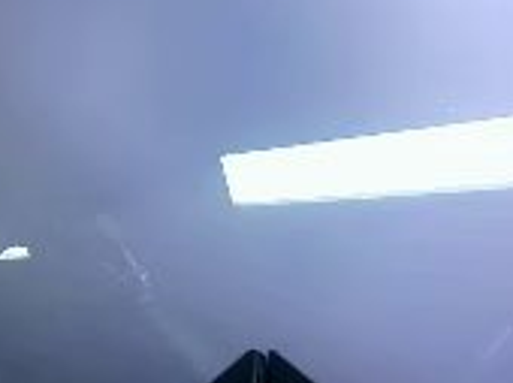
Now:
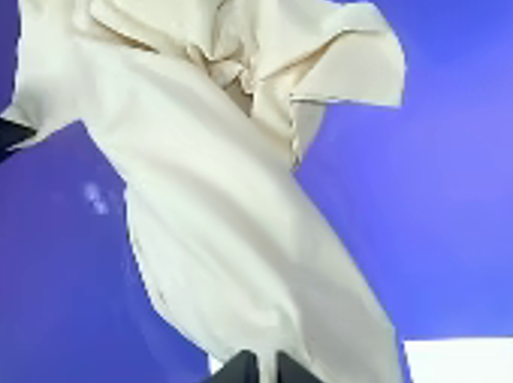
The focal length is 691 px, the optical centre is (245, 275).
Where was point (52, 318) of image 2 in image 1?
out of view
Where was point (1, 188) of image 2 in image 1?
out of view
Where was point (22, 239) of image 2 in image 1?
out of view
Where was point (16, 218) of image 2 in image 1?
out of view
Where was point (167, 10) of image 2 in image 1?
out of view
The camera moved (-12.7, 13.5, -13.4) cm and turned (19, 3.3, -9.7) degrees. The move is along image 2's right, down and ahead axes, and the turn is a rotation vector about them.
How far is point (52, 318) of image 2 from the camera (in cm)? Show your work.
Same point in image 1: out of view, so can't triangulate
Estimated depth ≈ 66.1 cm
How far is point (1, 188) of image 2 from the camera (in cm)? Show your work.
Same point in image 1: out of view, so can't triangulate
Estimated depth ≈ 70.2 cm
